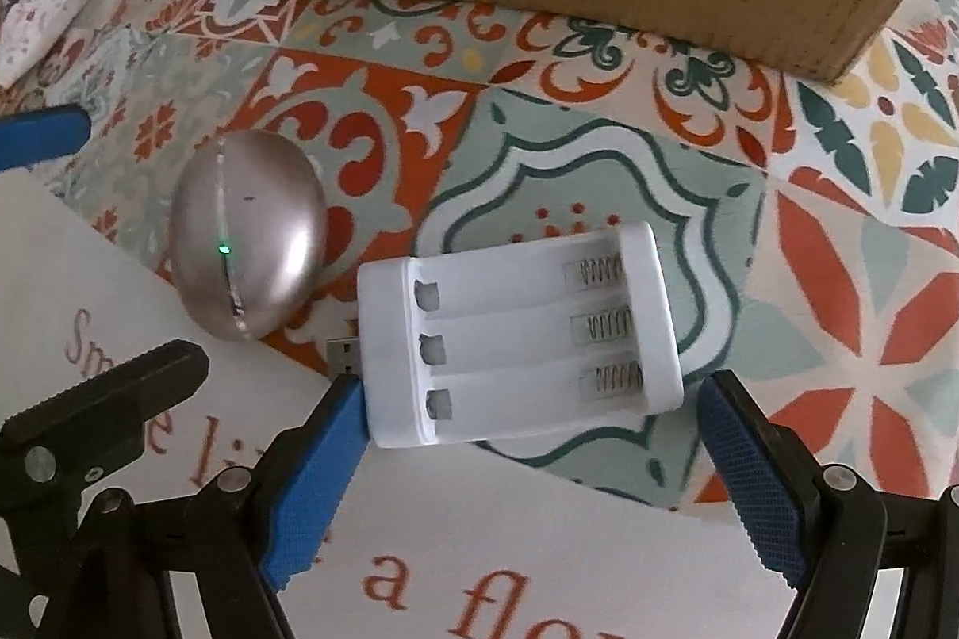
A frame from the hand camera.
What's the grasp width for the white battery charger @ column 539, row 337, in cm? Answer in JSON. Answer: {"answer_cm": 5}
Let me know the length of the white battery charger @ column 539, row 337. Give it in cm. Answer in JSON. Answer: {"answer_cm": 7}
